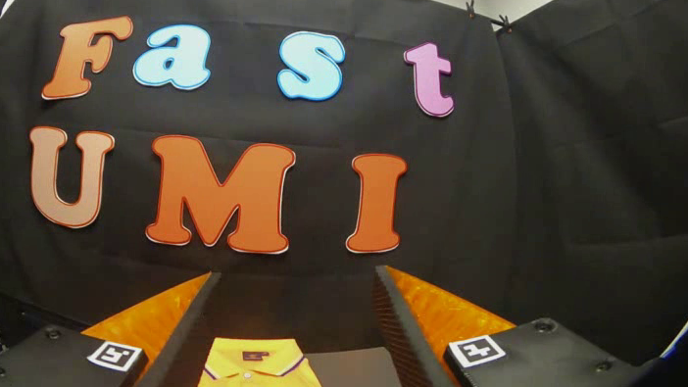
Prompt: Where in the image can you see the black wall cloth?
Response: (547,172)

